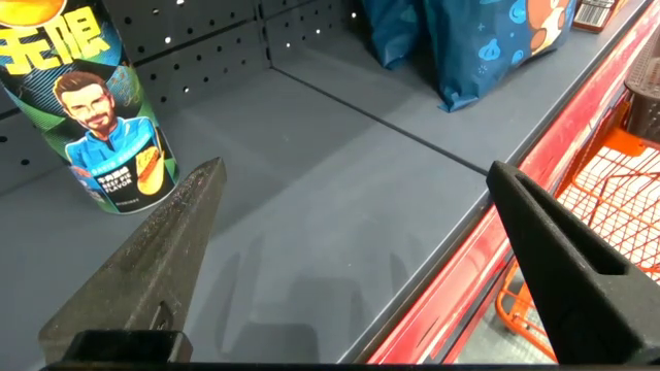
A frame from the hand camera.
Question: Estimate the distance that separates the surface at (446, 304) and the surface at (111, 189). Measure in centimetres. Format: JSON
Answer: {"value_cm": 25.2}

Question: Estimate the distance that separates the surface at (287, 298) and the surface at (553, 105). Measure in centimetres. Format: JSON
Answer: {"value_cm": 31.1}

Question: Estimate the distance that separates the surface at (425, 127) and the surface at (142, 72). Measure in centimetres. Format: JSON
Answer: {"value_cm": 28.1}

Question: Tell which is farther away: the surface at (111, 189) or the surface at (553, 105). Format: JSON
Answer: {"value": "surface at (553, 105)"}

